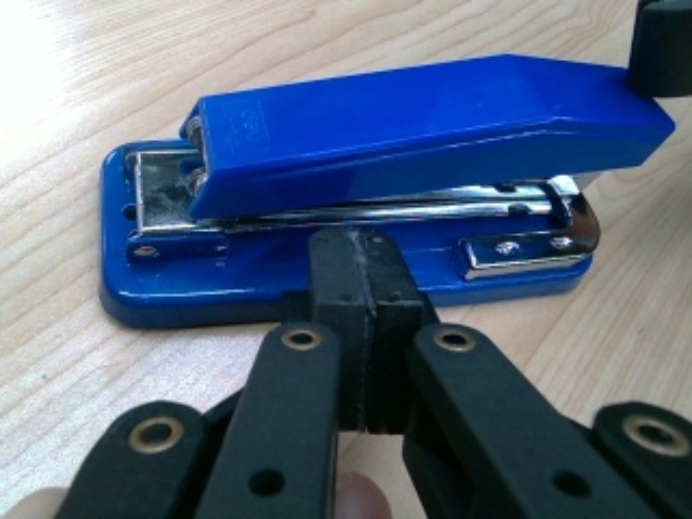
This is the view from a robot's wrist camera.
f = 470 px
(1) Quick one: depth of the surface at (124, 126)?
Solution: About 5 in from the camera.
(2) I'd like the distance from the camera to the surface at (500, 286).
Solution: 5 in, roughly.
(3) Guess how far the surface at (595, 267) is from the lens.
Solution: Roughly 6 in from the viewpoint.
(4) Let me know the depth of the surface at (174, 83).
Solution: Maybe 6 in.
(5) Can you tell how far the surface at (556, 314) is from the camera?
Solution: The camera is 5 in from the surface at (556, 314).
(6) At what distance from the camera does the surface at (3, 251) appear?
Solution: About 4 in.
